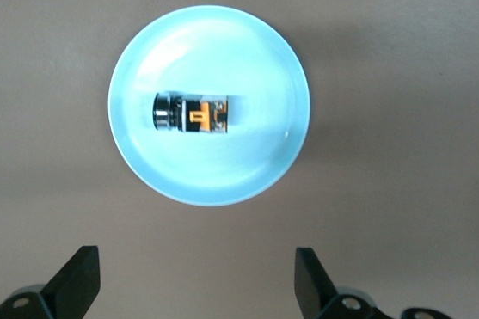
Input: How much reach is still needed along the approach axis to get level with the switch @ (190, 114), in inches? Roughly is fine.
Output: Roughly 5 in.
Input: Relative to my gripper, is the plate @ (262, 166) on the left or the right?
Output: Right.
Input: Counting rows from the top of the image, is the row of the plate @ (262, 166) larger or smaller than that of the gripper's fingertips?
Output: Smaller.
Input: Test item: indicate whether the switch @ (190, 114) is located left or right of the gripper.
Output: Left.
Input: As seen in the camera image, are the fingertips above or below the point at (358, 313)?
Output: Above.
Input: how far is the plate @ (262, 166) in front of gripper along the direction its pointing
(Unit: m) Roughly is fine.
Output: Roughly 0.17 m.
